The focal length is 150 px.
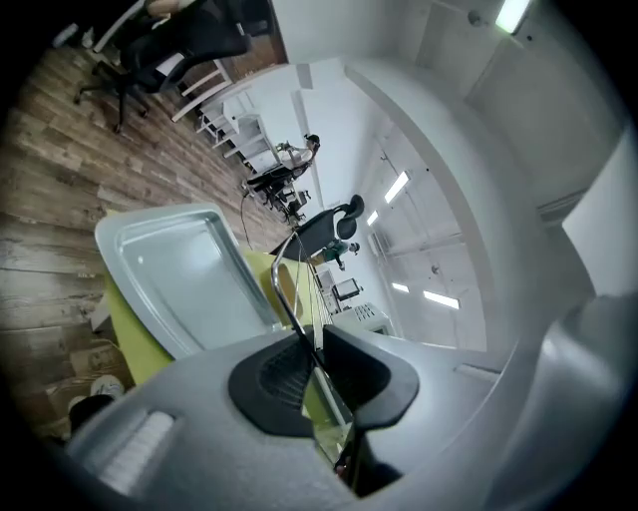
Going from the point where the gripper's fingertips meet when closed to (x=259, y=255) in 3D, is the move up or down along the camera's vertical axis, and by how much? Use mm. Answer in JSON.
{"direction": "up", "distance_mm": 51}

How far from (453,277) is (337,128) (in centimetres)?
416.5

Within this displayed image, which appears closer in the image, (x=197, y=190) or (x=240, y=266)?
(x=240, y=266)

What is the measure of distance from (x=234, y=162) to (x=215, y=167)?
2.693 feet

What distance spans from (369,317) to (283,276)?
0.958ft

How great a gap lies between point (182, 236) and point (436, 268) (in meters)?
3.682

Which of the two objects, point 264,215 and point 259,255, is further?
point 264,215

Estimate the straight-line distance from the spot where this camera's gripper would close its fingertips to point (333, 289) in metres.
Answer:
3.145

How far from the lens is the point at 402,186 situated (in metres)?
2.792

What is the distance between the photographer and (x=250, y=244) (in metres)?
1.995

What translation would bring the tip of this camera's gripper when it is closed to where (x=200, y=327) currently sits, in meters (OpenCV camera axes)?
(-0.166, 0.046, 0.052)

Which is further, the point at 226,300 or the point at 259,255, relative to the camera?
the point at 259,255

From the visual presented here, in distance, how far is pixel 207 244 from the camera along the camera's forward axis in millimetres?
231

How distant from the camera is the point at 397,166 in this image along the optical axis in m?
3.028

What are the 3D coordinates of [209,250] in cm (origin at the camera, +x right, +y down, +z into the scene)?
(-18.9, -0.7, 23.2)

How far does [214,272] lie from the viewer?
227 millimetres

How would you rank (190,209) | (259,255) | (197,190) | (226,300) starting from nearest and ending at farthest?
(190,209)
(226,300)
(259,255)
(197,190)

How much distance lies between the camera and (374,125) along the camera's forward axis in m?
2.536

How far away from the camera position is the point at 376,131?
2.719 m

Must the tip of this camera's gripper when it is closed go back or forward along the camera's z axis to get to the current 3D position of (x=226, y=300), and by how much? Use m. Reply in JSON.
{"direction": "forward", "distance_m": 0.122}

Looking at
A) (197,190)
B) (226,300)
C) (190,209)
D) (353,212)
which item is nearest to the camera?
(190,209)

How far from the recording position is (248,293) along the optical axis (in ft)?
0.970

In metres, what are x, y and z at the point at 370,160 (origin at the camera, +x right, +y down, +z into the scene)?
(1.476, -2.635, 3.702)

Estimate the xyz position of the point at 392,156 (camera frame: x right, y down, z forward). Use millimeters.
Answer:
(1747, -2297, 2958)

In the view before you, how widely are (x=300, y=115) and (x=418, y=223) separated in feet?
11.713

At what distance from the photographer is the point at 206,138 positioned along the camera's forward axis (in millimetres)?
1457
